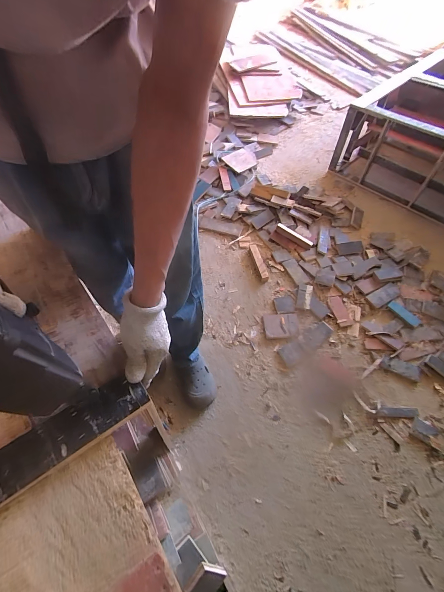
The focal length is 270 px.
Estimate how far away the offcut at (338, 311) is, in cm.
122.3
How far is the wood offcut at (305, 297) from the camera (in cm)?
126.3
